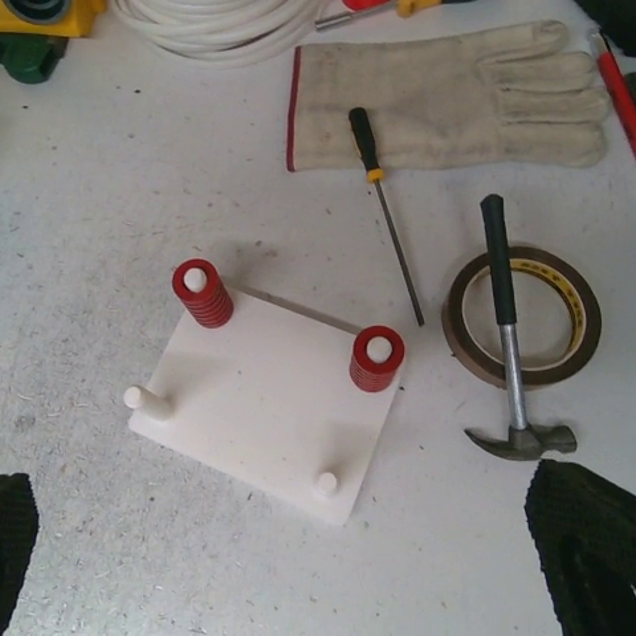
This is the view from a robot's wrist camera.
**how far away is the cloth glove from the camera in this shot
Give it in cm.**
40.0

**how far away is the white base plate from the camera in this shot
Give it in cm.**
34.7

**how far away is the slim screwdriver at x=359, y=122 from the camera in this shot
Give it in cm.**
39.4

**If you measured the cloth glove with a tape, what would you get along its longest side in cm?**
24.6

